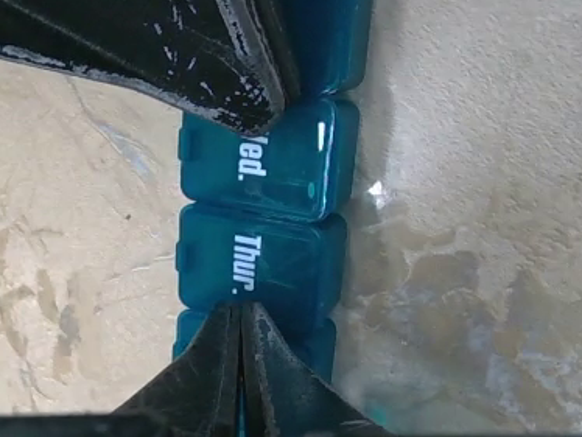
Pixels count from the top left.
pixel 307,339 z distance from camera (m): 0.15
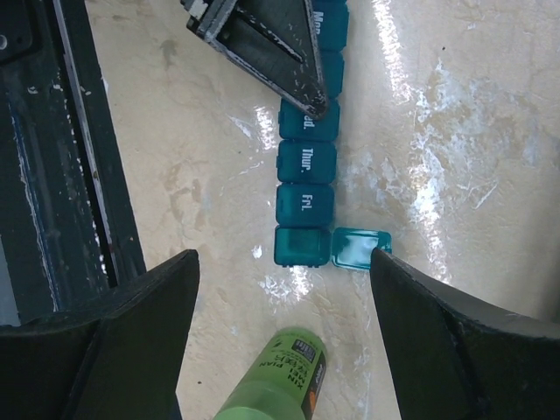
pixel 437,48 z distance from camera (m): 0.23
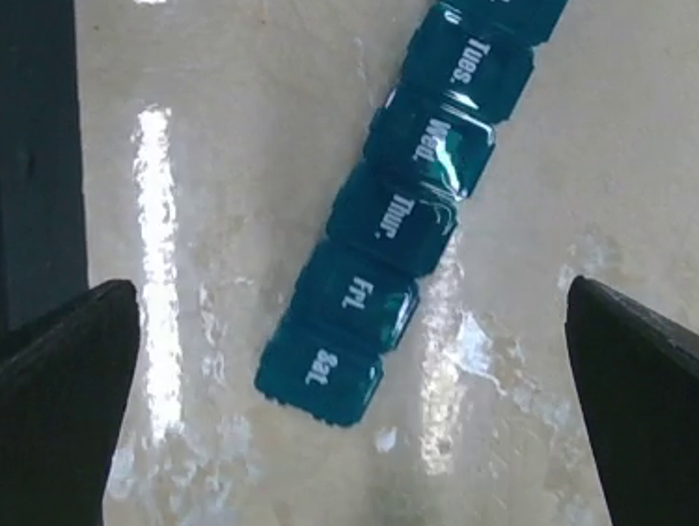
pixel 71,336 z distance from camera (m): 0.12
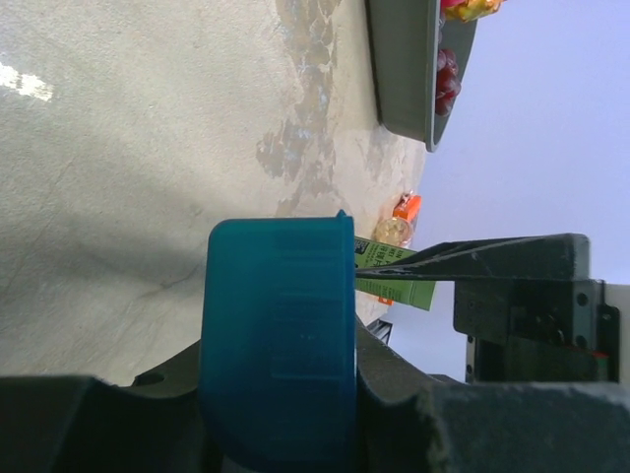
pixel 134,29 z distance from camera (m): 0.13
